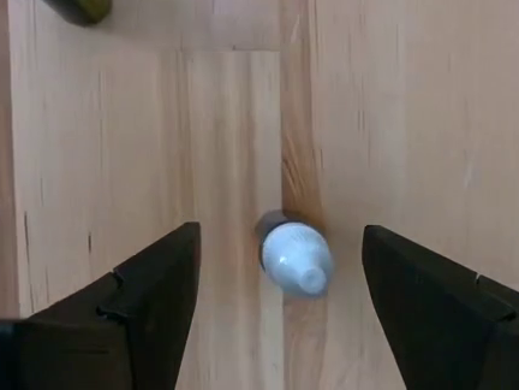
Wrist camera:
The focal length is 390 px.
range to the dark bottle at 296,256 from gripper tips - 1.8 centimeters
